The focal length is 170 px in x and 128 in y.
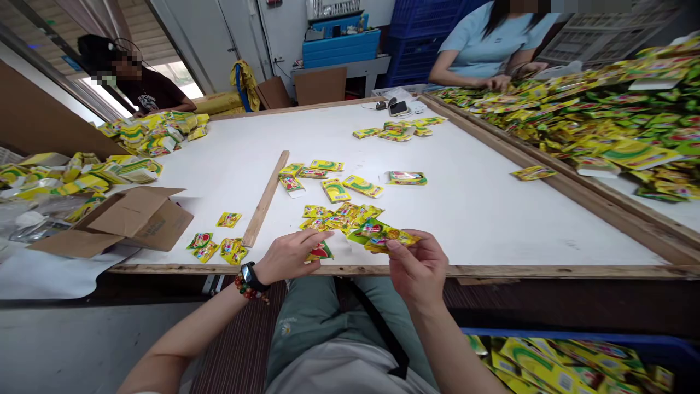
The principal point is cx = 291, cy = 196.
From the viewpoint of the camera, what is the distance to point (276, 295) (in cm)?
41.8

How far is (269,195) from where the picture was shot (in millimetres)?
524

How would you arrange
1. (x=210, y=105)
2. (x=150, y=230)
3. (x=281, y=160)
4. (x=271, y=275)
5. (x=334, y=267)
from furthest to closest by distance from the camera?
(x=210, y=105) > (x=281, y=160) > (x=150, y=230) > (x=334, y=267) > (x=271, y=275)

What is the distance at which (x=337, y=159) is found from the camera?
2.113 ft

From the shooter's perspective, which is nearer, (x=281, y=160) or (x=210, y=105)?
(x=281, y=160)

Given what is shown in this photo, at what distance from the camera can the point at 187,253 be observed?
0.446 m

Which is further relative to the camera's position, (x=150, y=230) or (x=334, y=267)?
(x=150, y=230)

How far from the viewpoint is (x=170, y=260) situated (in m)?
0.434

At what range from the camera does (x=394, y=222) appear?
0.431m

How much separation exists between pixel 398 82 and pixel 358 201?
262.7cm

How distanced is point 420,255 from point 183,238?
21.78 inches

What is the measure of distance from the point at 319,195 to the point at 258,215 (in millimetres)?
196

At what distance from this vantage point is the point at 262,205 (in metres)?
0.505

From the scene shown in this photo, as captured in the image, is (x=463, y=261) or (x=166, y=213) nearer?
(x=463, y=261)

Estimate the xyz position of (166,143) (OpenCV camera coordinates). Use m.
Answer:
(-0.617, -0.348, 0.843)

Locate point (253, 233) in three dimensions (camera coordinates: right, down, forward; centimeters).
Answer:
(-9.8, 12.4, 43.7)

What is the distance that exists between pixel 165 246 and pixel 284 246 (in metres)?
0.358

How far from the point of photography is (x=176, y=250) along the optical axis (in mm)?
461

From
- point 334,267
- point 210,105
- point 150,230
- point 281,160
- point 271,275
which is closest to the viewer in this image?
point 271,275

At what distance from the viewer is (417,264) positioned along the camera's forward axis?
20.6cm

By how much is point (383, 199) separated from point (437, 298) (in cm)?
32.6

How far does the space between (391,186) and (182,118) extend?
1076 millimetres

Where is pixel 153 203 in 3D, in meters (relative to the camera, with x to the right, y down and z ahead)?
(-0.333, 0.022, 0.410)
